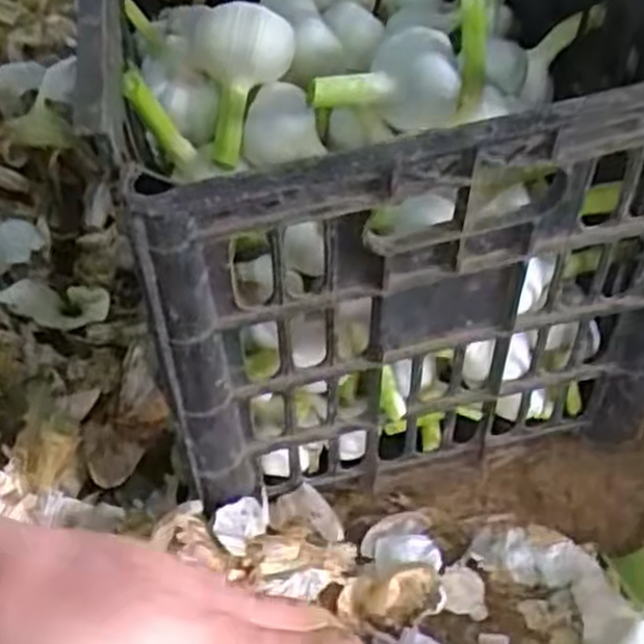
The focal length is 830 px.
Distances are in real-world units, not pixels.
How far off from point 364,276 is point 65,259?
0.35 metres

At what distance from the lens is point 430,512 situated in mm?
538

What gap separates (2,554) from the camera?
202 mm

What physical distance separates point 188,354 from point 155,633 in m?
0.21

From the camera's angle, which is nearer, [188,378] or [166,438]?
[188,378]

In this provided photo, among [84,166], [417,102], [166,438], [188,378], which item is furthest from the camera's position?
[84,166]

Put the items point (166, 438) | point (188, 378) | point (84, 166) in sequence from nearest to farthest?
point (188, 378) < point (166, 438) < point (84, 166)

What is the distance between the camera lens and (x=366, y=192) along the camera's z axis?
35.7 centimetres

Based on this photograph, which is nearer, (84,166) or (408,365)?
(408,365)

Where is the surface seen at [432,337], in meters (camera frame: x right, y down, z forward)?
(0.060, 0.010, 0.458)

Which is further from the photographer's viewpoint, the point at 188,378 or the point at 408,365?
the point at 408,365

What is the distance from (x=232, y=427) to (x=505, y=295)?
164 mm

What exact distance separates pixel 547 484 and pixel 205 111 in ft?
1.08

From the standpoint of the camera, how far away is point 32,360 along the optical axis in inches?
23.16

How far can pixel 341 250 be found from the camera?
15.28 inches

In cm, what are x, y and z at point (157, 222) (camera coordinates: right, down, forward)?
(-6.6, -3.9, 33.4)

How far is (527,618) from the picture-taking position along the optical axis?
1.653ft

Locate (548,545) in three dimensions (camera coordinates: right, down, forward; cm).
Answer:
(14.3, 14.3, 52.0)

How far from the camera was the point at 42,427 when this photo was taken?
1.647 feet

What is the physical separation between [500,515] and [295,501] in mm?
139

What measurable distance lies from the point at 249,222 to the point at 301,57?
19.4 cm

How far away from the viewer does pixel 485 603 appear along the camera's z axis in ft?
1.68

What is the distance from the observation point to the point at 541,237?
16.45 inches
